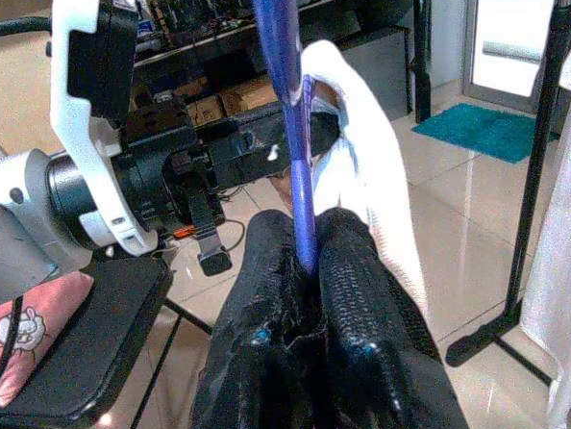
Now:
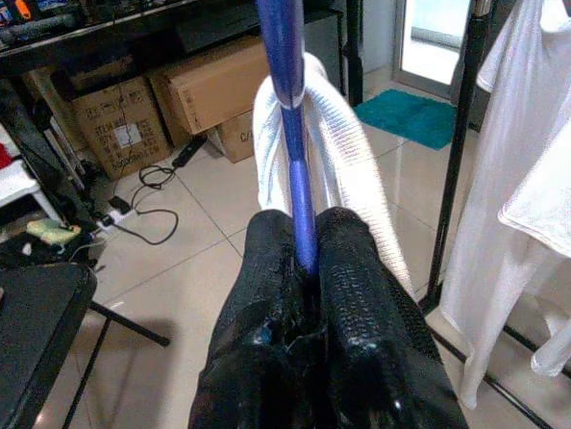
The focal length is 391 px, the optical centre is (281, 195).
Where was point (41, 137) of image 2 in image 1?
hidden
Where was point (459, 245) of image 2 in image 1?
[542, 255]
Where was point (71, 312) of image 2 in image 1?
[150, 301]
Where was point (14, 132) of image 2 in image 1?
hidden
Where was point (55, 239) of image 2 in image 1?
hidden
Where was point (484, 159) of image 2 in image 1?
[570, 159]
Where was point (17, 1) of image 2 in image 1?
hidden
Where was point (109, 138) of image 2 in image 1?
hidden
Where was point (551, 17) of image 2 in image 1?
out of view
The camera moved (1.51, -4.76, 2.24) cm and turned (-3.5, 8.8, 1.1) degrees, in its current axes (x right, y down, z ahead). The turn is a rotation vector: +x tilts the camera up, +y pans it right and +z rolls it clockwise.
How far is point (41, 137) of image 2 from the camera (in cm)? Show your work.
Same point in image 1: hidden, so can't triangulate
Depth ~ 136.2 cm
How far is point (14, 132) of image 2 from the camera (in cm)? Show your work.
Same point in image 1: hidden, so can't triangulate
Depth ~ 131.4 cm
